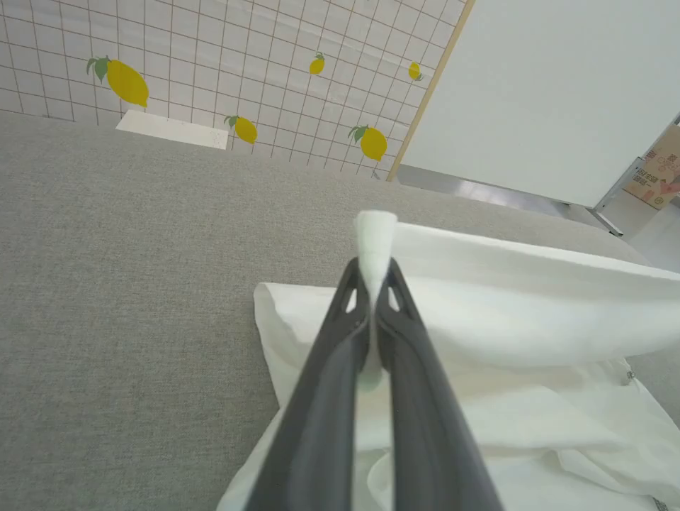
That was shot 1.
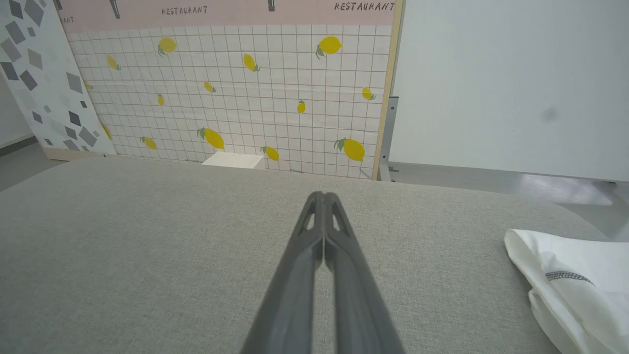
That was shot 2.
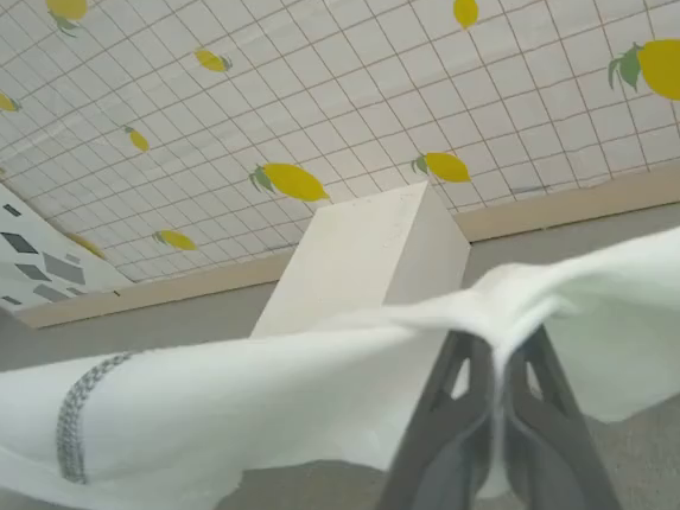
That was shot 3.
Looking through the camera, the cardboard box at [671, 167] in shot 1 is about 2168 mm away.
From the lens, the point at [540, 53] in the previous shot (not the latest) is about 783 mm away.
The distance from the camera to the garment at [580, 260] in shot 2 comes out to 246 mm.
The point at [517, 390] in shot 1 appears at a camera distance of 253 mm.
